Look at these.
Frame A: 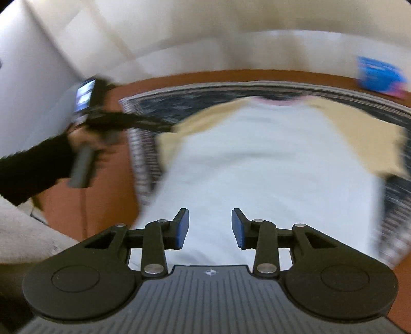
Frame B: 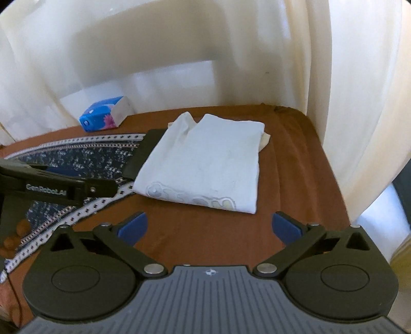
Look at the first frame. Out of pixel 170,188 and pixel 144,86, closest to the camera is pixel 170,188.
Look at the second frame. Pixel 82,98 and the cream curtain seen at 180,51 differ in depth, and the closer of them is the cream curtain seen at 180,51.
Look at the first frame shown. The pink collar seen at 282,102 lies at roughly 0.37 m from the camera.
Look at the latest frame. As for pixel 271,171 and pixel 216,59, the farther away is pixel 216,59.
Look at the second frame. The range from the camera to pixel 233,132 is 0.33 m.
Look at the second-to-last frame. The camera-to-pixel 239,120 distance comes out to 0.37 m.
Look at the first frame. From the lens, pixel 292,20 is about 0.33 m away.
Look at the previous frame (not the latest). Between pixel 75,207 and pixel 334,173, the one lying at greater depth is pixel 75,207.
